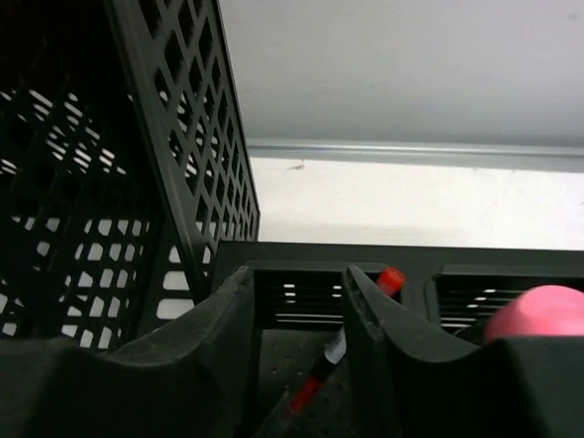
(1) What's the camera depth reading for point (389, 391), in cm? A rough figure will do.
Solution: 7 centimetres
(2) Distance of point (474, 110) from the lens, in cm? A rough figure will do.
Solution: 38 centimetres
(3) Would point (50, 212) be more than 9 centimetres from the camera in this shot? Write 1 for yes and 0 for no.
Solution: 1
(4) Relative to the camera, is point (178, 434) nearer than point (454, 299)? Write 1 for yes and 0 for no.
Solution: 1
(5) Can you tell how far point (36, 289) is from the camera, in cm? A rough figure will do.
Solution: 19 centimetres
(6) What's the depth of point (583, 48) in this frame, in cm? A rough figure will do.
Solution: 32 centimetres
(7) Distance of point (454, 299) relative to point (583, 48), in cm? A rough figure will do.
Solution: 28 centimetres
